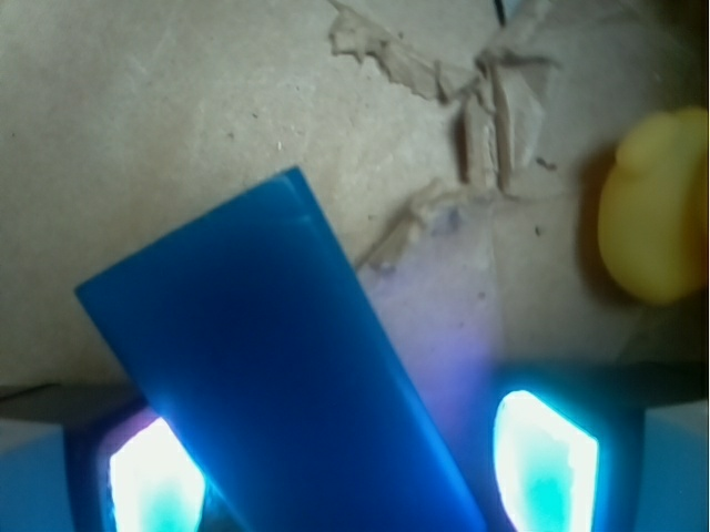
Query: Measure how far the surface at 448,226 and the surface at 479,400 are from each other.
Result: approx 4.0cm
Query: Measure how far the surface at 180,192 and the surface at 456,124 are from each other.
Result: approx 5.7cm
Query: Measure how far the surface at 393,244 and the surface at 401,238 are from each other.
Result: approx 0.2cm
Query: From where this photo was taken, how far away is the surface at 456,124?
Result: 7.2cm.
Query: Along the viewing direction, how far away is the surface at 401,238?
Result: The camera is 7.4cm from the surface at 401,238.
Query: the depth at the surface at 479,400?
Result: 8.1cm.
